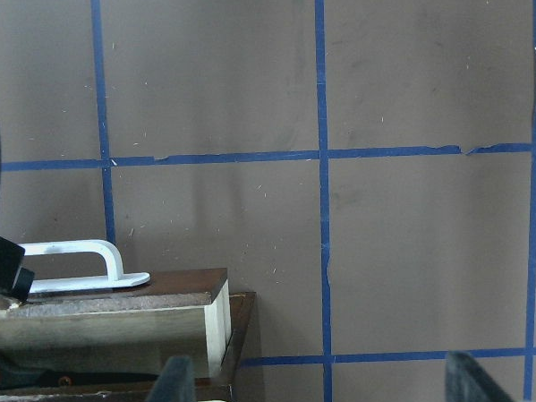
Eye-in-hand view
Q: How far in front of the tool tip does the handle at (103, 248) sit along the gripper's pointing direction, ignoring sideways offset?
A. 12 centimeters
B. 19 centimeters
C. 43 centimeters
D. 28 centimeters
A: B. 19 centimeters
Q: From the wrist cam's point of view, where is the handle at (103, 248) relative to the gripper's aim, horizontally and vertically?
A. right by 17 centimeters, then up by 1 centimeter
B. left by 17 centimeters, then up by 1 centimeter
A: B. left by 17 centimeters, then up by 1 centimeter
